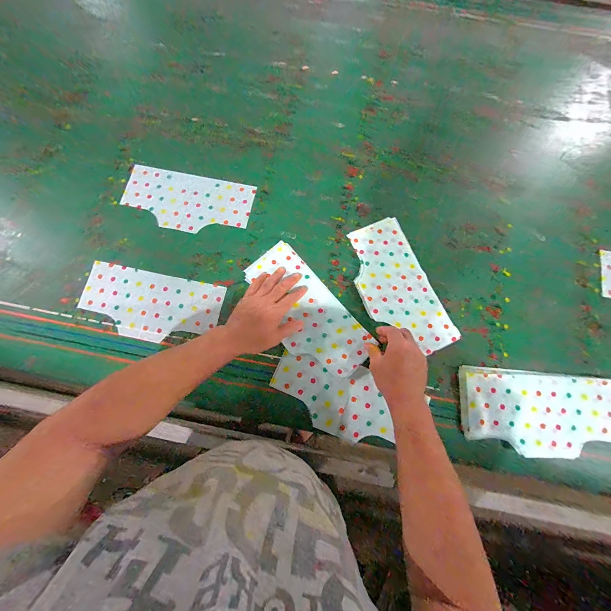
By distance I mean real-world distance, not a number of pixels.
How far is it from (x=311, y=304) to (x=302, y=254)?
0.366 feet

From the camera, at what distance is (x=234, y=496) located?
0.307m

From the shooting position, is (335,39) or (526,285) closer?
(526,285)

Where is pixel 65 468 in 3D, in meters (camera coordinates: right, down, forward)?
(-0.254, 0.172, 0.291)

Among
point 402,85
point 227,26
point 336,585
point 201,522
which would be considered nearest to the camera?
point 336,585

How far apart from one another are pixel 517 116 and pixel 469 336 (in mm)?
563

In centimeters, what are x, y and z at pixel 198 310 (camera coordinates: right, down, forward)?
(-22.0, 1.0, 56.5)

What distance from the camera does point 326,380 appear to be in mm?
527

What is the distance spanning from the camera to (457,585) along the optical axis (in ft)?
1.001

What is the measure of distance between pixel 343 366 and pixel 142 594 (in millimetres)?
390

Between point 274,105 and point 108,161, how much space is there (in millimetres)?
540

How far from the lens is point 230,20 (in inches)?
33.15

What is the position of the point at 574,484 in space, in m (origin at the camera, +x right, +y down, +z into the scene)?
(0.493, 0.329, 0.504)

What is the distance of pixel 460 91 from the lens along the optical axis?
689 millimetres

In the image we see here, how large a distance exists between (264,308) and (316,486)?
11.57 inches

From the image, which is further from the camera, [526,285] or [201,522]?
[526,285]

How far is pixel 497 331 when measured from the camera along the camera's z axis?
55.8 centimetres

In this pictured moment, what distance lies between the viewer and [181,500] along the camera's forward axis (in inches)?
11.84

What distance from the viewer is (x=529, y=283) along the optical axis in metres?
0.583

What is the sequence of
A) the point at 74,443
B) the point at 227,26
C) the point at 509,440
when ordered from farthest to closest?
the point at 227,26 > the point at 509,440 > the point at 74,443

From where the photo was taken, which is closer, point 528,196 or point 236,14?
point 528,196

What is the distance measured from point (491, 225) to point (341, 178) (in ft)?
1.173

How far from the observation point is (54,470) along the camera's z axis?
282mm
